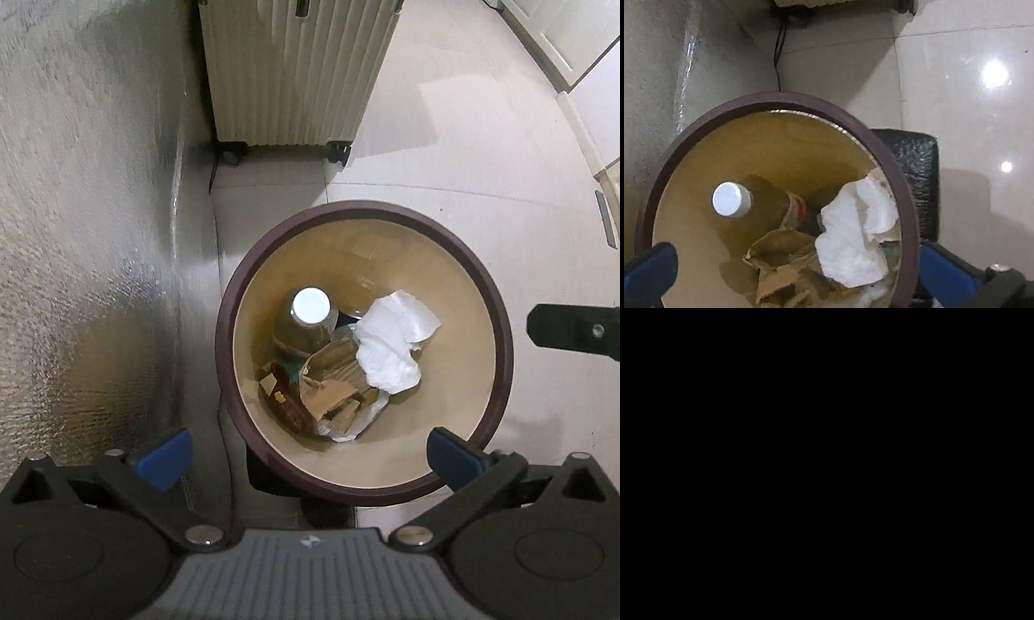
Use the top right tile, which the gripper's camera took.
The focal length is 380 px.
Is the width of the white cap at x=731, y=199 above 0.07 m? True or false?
false
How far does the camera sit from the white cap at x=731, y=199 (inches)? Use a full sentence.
Looking through the camera, the white cap at x=731, y=199 is about 13.0 in away.
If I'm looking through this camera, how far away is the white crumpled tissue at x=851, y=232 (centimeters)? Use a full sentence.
The white crumpled tissue at x=851, y=232 appears at a camera distance of 37.2 cm.
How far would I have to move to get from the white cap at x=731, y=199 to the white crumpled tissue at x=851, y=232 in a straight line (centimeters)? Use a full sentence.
distance from the white cap at x=731, y=199 to the white crumpled tissue at x=851, y=232 is roughly 12.7 cm
